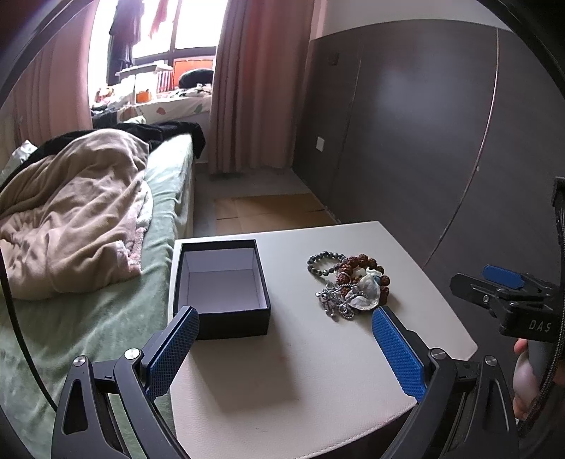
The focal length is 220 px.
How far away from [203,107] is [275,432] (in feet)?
5.66

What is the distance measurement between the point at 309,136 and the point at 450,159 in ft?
3.62

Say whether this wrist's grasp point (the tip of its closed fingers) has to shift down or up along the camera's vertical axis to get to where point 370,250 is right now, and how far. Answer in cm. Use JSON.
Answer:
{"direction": "up", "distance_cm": 2.6}

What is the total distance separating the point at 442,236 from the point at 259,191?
3.798 feet

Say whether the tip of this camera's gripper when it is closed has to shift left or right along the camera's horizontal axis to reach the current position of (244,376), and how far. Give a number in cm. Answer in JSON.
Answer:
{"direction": "left", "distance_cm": 4.3}

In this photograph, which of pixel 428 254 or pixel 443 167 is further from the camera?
pixel 428 254

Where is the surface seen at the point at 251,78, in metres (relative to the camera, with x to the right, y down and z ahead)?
(-0.221, -1.146, 1.162)

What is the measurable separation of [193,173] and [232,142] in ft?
1.46

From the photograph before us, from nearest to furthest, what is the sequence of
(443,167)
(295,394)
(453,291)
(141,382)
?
(141,382) → (453,291) → (295,394) → (443,167)

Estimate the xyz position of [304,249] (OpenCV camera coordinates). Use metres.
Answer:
(0.036, 0.007, 0.379)

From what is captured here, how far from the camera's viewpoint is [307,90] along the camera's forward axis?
1309 mm

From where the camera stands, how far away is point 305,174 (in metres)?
1.57

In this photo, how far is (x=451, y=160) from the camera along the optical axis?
0.51m

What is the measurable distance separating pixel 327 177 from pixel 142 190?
109.4 cm

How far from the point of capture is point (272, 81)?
47.39 inches

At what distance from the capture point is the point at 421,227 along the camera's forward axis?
0.69 meters

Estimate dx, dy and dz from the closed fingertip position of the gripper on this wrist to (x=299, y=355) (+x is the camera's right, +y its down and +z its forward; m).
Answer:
(0.019, 0.094, 0.103)

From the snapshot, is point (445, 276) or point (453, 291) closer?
point (453, 291)

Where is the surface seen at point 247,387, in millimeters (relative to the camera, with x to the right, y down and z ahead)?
(-40, 151, 194)

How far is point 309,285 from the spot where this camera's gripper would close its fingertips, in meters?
0.20

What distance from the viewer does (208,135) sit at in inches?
52.28

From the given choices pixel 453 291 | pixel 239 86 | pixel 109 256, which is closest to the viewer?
pixel 453 291

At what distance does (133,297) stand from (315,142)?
4.667ft

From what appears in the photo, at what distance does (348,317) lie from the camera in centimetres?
27.9

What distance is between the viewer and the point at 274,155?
5.283 ft

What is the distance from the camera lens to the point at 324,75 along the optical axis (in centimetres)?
108.0

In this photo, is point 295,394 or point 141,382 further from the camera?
point 295,394
